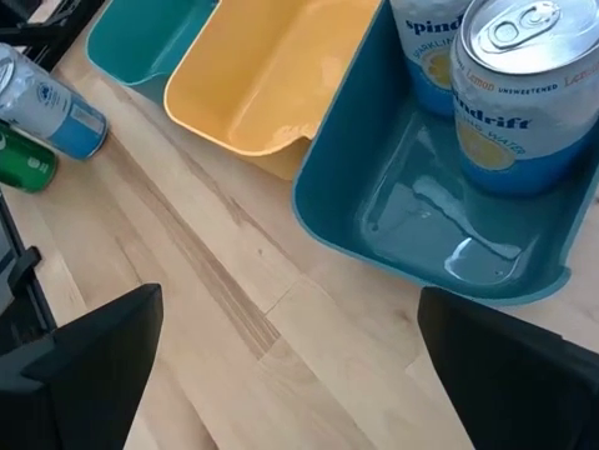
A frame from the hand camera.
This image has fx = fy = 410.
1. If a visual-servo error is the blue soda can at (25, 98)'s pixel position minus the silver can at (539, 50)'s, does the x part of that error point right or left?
left
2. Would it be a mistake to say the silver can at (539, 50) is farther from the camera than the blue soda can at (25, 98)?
yes
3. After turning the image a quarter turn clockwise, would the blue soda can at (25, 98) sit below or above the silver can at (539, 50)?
above
